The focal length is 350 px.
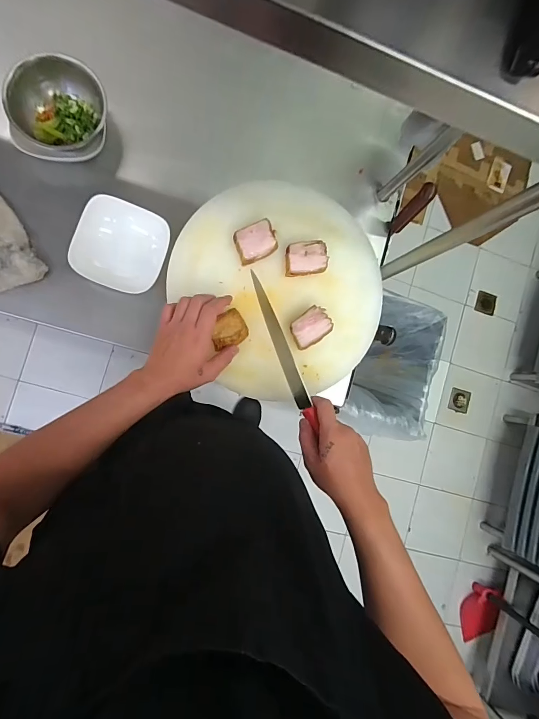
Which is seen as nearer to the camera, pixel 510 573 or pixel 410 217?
pixel 410 217

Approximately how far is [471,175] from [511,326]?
74.6 cm

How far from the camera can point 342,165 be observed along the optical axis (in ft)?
2.447

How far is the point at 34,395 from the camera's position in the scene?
136.8 cm

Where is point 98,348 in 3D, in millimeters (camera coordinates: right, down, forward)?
(-699, -44, 1398)

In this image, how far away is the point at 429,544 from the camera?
1664 millimetres

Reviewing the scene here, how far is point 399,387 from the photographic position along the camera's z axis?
3.477ft

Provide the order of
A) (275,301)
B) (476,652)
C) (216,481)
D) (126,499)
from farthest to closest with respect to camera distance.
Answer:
1. (476,652)
2. (275,301)
3. (216,481)
4. (126,499)

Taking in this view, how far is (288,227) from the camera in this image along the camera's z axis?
589 millimetres

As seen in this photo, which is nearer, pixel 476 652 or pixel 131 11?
pixel 131 11

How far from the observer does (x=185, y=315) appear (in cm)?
50.3

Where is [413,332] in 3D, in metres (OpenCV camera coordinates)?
(0.420, -0.079, 1.061)

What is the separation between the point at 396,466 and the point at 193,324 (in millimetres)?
1452

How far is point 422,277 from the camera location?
1680 millimetres

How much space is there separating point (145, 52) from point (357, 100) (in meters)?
0.405

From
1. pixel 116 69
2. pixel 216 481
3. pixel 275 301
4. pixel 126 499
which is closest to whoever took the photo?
pixel 126 499

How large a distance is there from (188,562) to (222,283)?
0.400 meters

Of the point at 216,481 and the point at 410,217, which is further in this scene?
the point at 410,217

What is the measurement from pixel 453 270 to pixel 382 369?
0.890 m

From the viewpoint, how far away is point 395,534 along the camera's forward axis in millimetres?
449

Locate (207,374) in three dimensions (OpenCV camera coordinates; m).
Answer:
(-0.092, 0.023, 0.514)

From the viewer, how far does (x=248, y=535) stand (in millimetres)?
451

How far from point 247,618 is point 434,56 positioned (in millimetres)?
586
